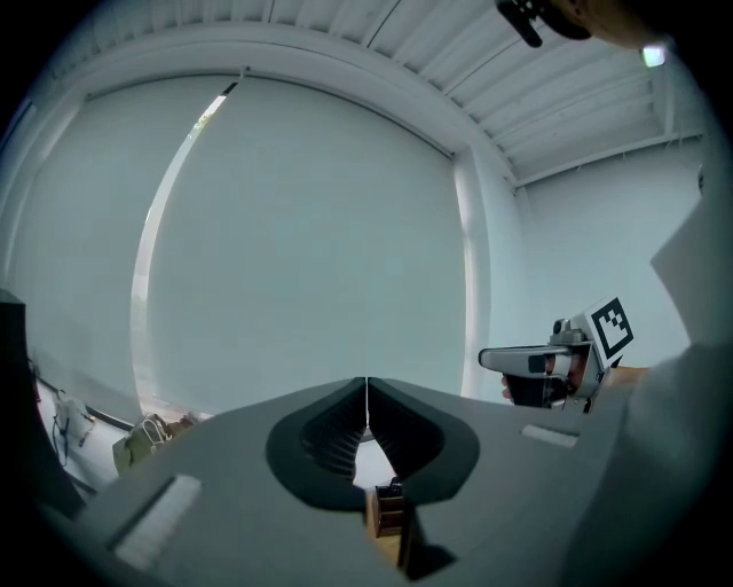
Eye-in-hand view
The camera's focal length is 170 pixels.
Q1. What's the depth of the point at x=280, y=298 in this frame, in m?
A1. approximately 0.638 m

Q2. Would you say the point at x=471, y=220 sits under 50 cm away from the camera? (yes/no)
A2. no

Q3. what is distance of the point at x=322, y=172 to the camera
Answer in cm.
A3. approximately 72.8 cm

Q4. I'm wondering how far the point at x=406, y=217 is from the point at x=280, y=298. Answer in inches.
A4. approximately 30.5 in

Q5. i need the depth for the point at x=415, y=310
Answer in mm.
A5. approximately 900 mm

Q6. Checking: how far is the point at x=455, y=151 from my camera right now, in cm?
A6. approximately 121.0 cm

